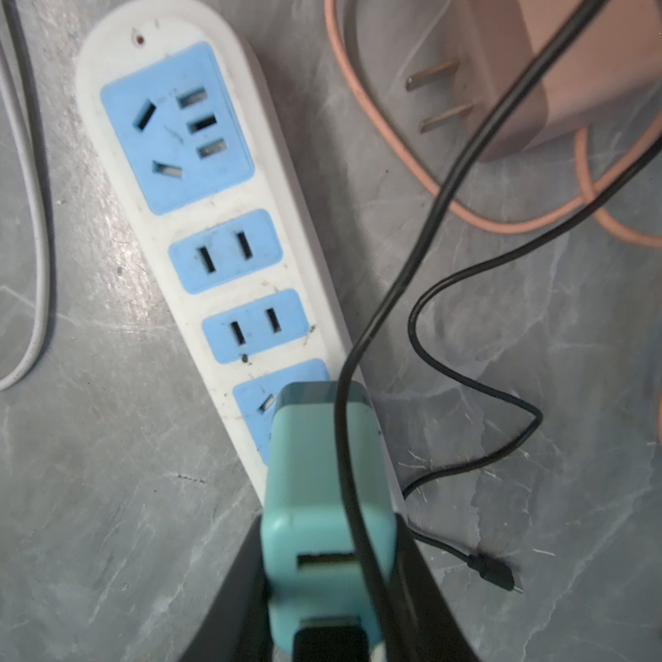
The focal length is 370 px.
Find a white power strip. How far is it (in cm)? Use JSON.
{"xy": [176, 108], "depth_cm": 10.3}
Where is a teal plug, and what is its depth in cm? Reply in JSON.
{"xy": [319, 594], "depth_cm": 7.0}
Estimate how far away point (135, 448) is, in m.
0.172
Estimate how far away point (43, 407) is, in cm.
16.6
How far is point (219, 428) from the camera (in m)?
0.168
